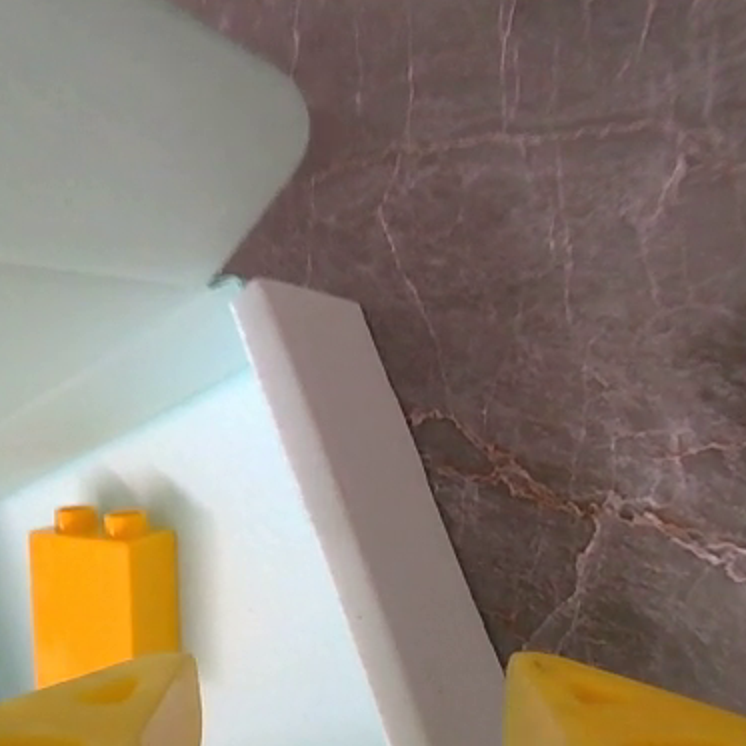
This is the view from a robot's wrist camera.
Would you say the orange block is less than 70 mm from the gripper's fingertips?
no
